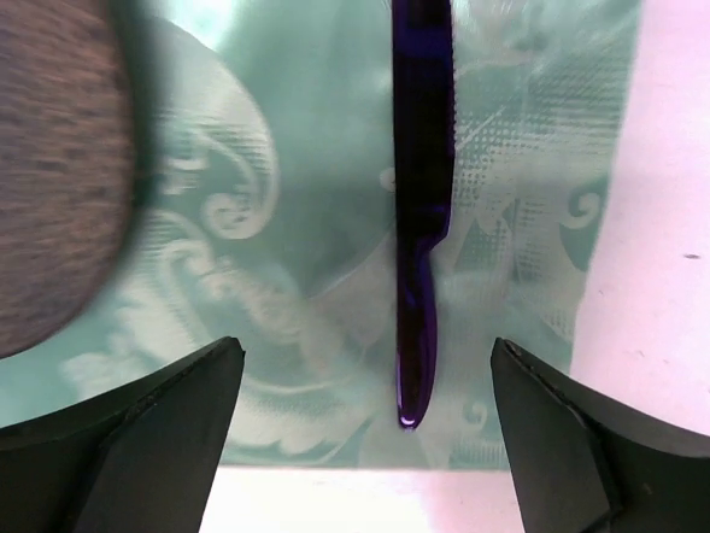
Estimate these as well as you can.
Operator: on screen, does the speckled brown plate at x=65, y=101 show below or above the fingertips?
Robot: above
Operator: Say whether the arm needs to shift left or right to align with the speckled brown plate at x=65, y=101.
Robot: left
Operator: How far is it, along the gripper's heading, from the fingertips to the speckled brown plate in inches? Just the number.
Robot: 2.3
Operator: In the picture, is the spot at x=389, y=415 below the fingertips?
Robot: yes
